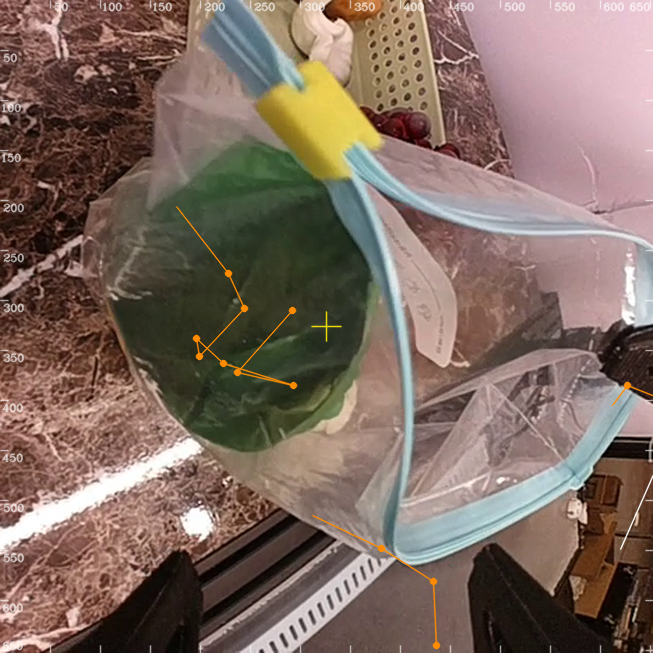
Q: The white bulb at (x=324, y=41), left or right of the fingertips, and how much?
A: Left: 0.005 m
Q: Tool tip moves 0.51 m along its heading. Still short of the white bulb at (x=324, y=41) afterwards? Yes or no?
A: No
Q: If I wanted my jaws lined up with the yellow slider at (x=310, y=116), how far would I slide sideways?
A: Left: 0.005 m
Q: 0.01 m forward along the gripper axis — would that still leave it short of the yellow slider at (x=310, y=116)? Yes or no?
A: Yes
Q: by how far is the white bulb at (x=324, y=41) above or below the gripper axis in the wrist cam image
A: Up: 0.155 m
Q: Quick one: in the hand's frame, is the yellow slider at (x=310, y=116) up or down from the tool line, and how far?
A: Up: 0.087 m
